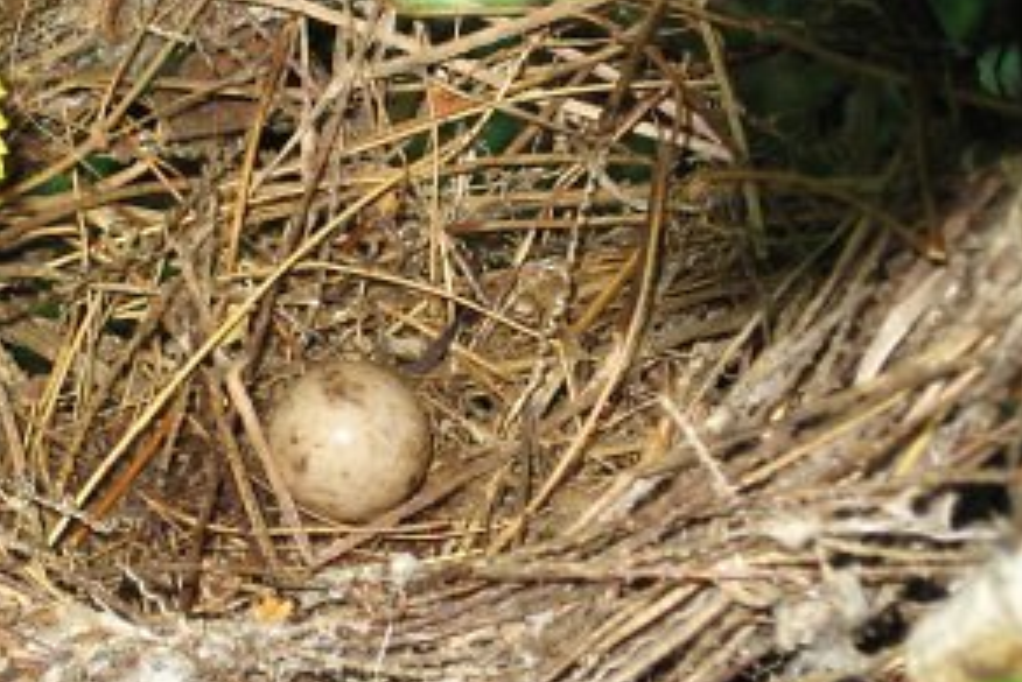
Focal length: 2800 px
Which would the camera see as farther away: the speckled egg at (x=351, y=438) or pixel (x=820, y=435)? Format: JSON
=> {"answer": "speckled egg at (x=351, y=438)"}
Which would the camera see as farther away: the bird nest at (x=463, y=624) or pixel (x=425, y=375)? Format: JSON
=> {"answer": "pixel (x=425, y=375)"}
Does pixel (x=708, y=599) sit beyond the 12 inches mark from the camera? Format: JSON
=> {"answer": false}
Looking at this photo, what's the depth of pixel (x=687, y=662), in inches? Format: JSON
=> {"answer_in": 8.8}
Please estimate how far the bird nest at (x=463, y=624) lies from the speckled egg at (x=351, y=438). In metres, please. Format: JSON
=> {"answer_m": 0.035}
